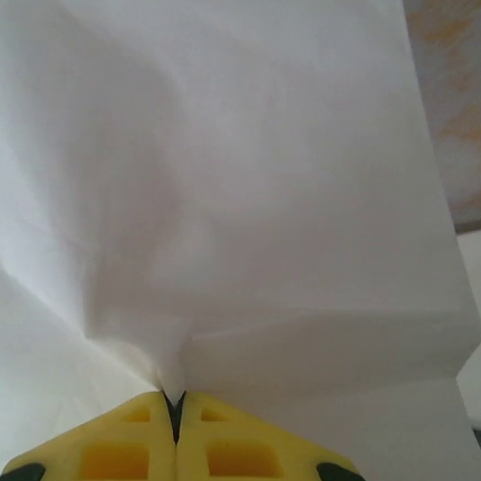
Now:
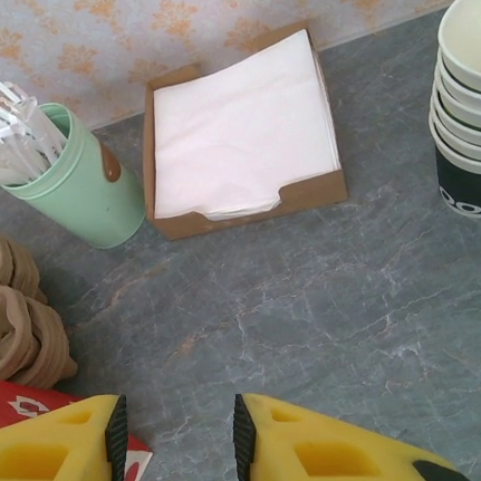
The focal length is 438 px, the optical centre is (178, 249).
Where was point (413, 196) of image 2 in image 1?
out of view
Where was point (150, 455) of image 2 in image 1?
out of view
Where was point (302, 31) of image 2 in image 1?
out of view
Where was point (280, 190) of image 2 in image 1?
out of view
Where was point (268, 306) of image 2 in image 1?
out of view
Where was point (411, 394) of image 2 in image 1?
out of view
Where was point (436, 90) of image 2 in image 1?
out of view
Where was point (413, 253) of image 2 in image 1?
out of view
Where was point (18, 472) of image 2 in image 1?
on the gripper
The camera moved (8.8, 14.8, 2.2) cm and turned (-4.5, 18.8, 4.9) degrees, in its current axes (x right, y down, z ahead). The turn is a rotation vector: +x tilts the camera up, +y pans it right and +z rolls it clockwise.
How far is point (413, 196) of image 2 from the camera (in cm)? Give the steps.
Match in image 1: out of view, so can't triangulate
Depth by eye ≈ 41.8 cm
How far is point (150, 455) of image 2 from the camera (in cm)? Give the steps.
Match in image 1: out of view, so can't triangulate
Depth by eye ≈ 42.9 cm
